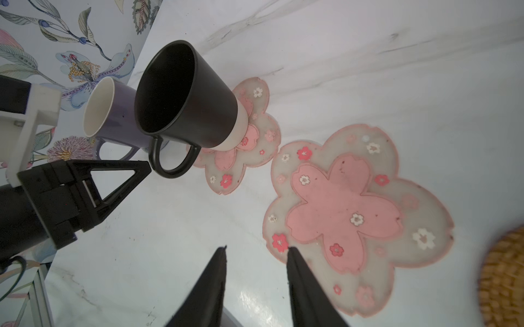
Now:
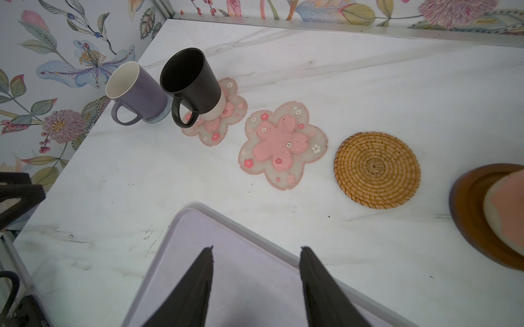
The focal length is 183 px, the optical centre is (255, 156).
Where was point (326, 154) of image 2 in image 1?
[451, 255]
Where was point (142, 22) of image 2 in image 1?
[135, 11]
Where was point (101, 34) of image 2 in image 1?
[87, 39]
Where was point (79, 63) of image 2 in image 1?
[69, 81]
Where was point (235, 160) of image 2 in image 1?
[258, 231]
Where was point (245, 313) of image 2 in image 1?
out of view
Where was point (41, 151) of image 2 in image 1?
hidden
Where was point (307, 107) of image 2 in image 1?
[394, 139]
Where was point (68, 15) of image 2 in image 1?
[40, 22]
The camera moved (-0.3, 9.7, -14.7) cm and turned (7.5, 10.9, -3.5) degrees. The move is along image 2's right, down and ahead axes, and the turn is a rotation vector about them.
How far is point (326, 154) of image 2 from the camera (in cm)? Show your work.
In image 1: (451, 255)
Lens distortion: small, but non-square pixels can throw off triangulation
Depth: about 29.3 cm
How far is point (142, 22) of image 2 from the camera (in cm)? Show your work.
In image 1: (135, 11)
Lens distortion: small, but non-square pixels can throw off triangulation
Depth: about 57.3 cm
